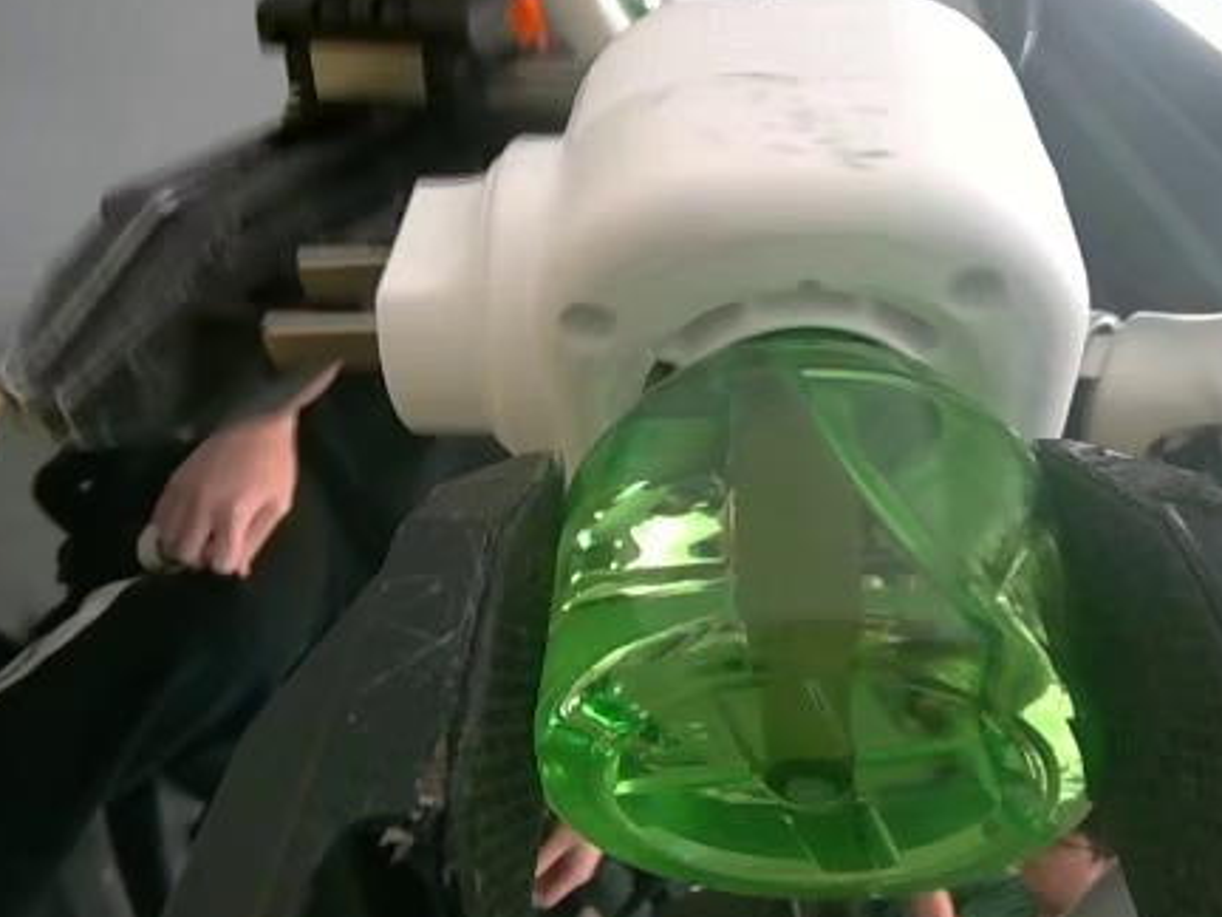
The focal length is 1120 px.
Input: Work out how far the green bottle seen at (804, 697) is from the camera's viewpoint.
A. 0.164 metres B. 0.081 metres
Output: B. 0.081 metres
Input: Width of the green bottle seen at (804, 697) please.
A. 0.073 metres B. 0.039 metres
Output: B. 0.039 metres
